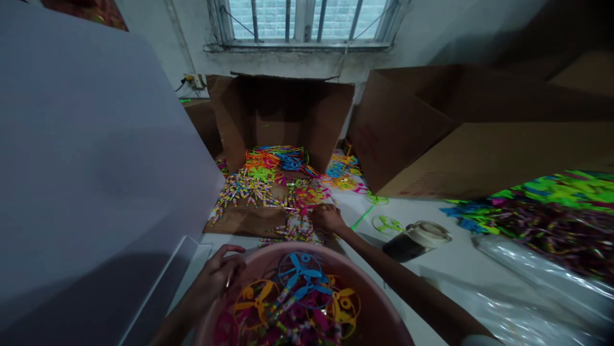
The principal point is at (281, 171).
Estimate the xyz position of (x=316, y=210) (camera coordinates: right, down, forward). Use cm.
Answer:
(13.6, 19.9, 58.8)

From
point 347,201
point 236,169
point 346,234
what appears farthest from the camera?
point 236,169

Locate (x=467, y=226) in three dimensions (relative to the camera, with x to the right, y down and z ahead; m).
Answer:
(0.683, 0.265, 0.554)

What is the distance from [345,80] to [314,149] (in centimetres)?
58.0

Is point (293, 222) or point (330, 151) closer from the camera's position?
point (293, 222)

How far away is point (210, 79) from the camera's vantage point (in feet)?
1.469

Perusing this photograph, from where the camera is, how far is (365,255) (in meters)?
0.358

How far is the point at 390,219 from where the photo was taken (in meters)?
0.570

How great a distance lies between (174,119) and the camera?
0.405m

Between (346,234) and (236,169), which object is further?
(236,169)

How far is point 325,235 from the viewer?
1.649 ft

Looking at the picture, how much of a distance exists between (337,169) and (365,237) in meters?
0.476

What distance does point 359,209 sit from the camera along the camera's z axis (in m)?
0.615

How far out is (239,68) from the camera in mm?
811

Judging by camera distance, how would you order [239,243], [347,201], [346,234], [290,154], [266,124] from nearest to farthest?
[346,234]
[239,243]
[347,201]
[290,154]
[266,124]

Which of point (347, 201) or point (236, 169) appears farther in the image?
point (236, 169)

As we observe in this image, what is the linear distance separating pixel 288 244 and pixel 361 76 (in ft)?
3.672

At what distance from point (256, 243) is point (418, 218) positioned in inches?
24.63

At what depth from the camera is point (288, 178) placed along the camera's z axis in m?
0.760

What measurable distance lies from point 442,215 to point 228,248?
807mm

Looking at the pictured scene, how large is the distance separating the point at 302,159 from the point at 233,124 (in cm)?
41.2

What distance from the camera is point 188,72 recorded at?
2.708ft

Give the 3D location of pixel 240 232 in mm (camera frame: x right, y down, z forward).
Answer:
(-137, 268, 502)
